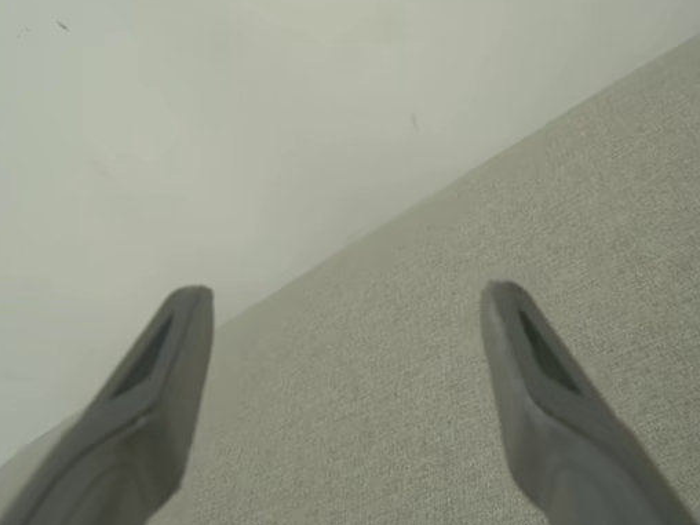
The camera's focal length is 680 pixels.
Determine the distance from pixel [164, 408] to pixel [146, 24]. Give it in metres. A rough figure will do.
About 0.54 metres.
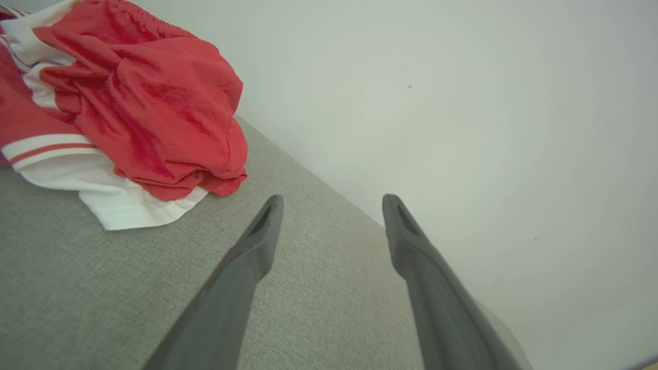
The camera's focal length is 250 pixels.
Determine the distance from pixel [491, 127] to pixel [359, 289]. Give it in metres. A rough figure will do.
About 0.51 metres.
